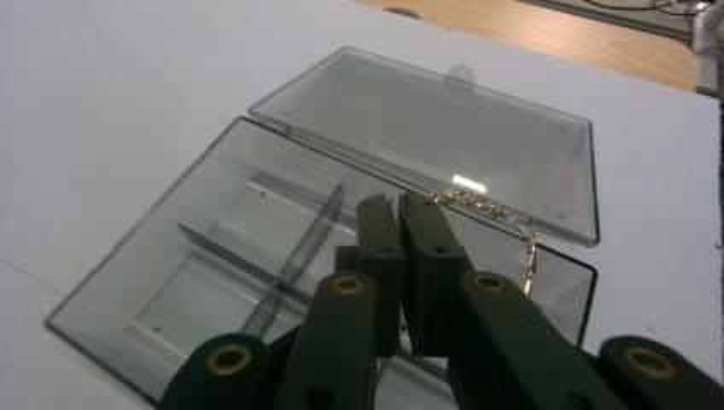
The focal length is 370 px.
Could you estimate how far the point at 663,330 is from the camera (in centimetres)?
18.0

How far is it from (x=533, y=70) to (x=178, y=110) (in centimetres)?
26.2

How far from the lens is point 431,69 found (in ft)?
0.918

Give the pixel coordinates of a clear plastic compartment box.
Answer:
[214,263]

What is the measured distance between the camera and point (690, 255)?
0.658 feet

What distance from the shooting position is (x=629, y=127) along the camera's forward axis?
25.0 cm

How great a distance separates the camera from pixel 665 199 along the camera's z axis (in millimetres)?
220

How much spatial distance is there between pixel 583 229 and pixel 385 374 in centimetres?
13.4

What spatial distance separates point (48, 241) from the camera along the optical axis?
0.206 metres

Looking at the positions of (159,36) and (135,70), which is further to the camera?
(159,36)

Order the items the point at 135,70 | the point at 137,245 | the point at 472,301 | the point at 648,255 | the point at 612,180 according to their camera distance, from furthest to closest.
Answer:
the point at 135,70, the point at 612,180, the point at 648,255, the point at 137,245, the point at 472,301

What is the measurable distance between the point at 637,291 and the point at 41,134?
373 millimetres

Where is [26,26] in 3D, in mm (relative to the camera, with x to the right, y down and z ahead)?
(-277, -147, 306)

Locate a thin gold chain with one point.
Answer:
(487, 209)

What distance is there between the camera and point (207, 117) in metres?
0.255

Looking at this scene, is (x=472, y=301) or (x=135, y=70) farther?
(x=135, y=70)

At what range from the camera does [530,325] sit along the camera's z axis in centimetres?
6.0

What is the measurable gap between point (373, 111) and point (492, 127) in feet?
0.264

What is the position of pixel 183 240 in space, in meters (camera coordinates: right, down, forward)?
(-0.094, 0.019, 0.196)
